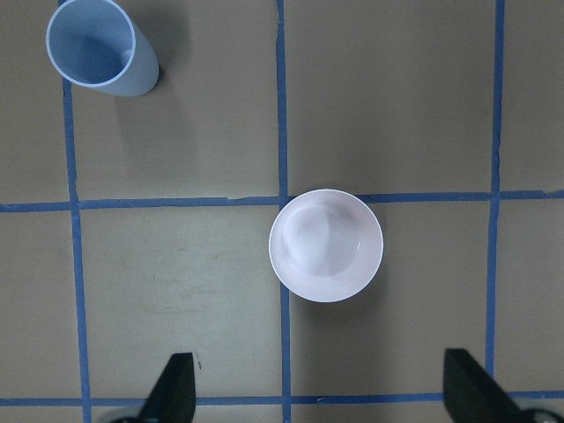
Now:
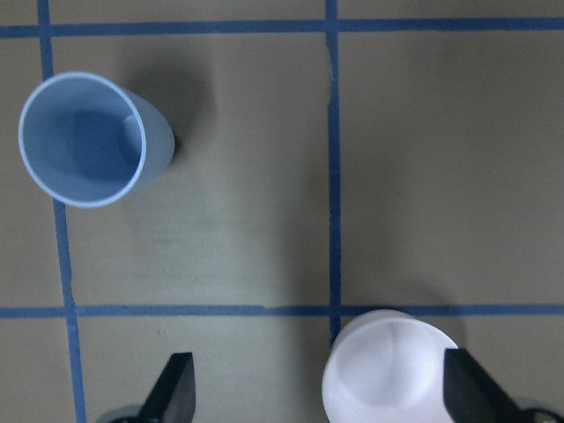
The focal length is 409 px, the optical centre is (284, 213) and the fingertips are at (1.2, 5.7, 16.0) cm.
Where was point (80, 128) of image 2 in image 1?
[88, 49]
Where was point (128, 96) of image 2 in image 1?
[127, 15]
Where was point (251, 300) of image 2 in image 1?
[218, 193]
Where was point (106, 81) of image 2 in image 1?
[110, 2]
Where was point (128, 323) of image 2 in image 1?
[120, 214]
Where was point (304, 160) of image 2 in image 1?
[258, 84]
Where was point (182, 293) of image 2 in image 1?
[163, 189]
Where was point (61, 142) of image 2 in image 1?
[74, 54]
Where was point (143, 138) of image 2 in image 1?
[134, 43]
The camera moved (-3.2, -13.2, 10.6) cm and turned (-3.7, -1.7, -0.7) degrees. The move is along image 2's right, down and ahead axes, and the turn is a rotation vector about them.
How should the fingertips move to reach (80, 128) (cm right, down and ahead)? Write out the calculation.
Same point in image 1: (88, 49)
Lens distortion: small
Corrected for the turn = (88, 49) rotated by (3.7, 1.7, 0.7) degrees = (100, 18)
Shift in y = 18 - 128 = -110 px
Pixels from centre = 18 - 213 = -195 px
Depth = (focal length * move down - pixels from centre * move ahead) / shift = (409 * (-13.2) - (-195) * 10.6) / (-110) = (-5398.8 - (-2067)) / (-110) = -3331.8 / (-110) = 30.3 cm
Right of the camera = (x - centre x) * depth / focal length = (80 - 284) * 30.3 / 409 = -15.1 cm
Down from the camera = (y - centre y) * depth / focal length = (128 - 213) * 30.3 / 409 = -6.3 cm
From the fingertips = (right, down, depth) - fingertips = (-15.1, -6.3, 30.3) - (1.2, 5.7, 16.0) = (-16.3, -12.0, 14.3) cm
Would the fingertips close on that exact spot? no
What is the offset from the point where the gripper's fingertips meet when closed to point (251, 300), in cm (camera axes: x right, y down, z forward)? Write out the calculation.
Same point in image 1: (218, 193)
Lens distortion: small
Corrected for the turn = (218, 193) rotated by (3.7, 1.7, 0.7) degrees = (230, 166)
Shift in y = 166 - 300 = -134 px
Pixels from centre = 166 - 213 = -47 px
Depth = (focal length * move down - pixels from centre * move ahead) / shift = (409 * (-13.2) - (-47) * 10.6) / (-134) = (-5398.8 - (-498.2)) / (-134) = -4900.6 / (-134) = 36.6 cm
Right of the camera = (x - centre x) * depth / focal length = (251 - 284) * 36.6 / 409 = -3.0 cm
Down from the camera = (y - centre y) * depth / focal length = (300 - 213) * 36.6 / 409 = 7.8 cm
From the fingertips = (right, down, depth) - fingertips = (-3.0, 7.8, 36.6) - (1.2, 5.7, 16.0) = (-4.2, 2.1, 20.6) cm
Would the fingertips close on that exact spot? no
